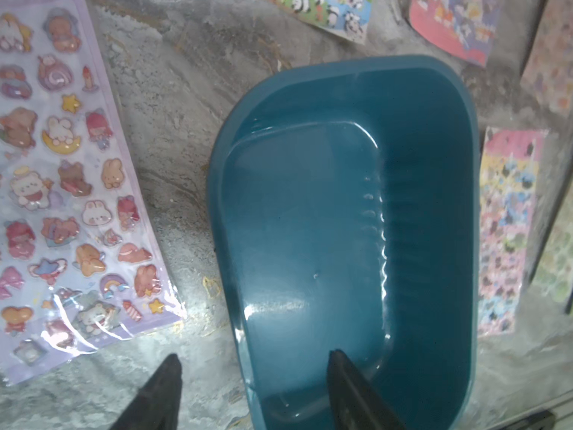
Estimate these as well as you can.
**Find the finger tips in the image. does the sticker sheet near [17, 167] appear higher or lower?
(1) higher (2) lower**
(1) higher

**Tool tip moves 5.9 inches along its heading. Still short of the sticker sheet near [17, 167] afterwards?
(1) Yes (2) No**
(2) No

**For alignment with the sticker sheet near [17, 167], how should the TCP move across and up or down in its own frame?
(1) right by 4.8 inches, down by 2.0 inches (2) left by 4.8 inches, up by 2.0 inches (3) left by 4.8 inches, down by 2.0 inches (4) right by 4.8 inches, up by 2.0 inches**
(2) left by 4.8 inches, up by 2.0 inches

